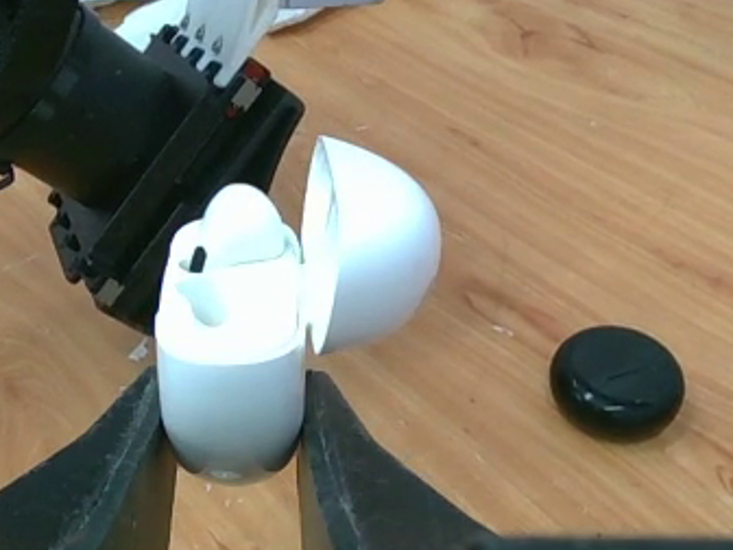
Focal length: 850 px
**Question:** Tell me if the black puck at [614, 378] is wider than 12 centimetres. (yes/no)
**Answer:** No

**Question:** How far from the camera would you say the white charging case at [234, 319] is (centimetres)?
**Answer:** About 11.2 centimetres

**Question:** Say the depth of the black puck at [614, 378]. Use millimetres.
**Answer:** About 319 millimetres

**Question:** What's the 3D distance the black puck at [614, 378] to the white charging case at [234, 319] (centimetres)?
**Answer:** About 24.8 centimetres

